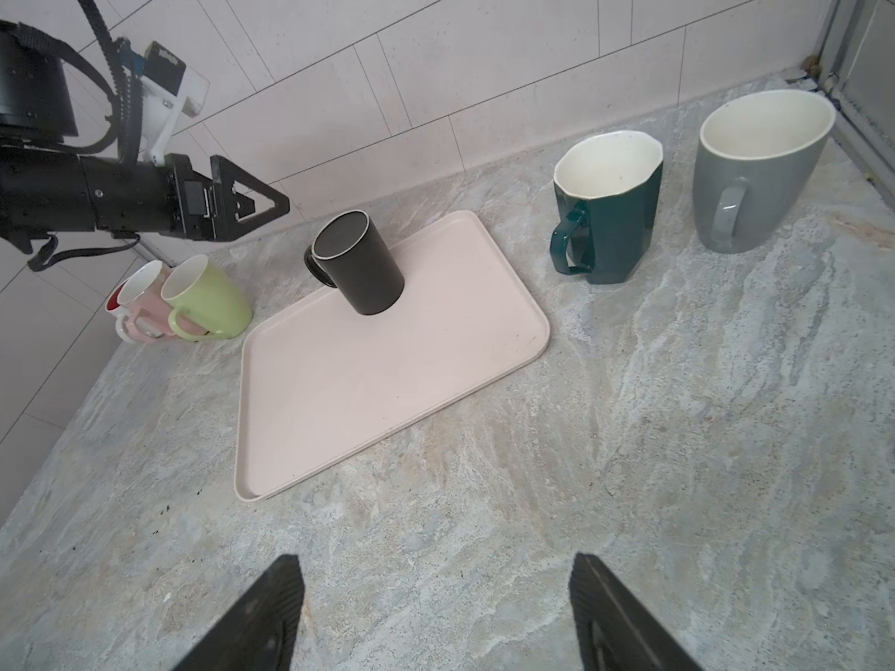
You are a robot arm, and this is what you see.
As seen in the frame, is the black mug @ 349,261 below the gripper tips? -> No.
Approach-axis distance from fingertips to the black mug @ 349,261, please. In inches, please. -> Roughly 15.1 in.
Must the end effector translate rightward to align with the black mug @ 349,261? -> No.
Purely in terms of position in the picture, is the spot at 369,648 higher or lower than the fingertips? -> Lower.
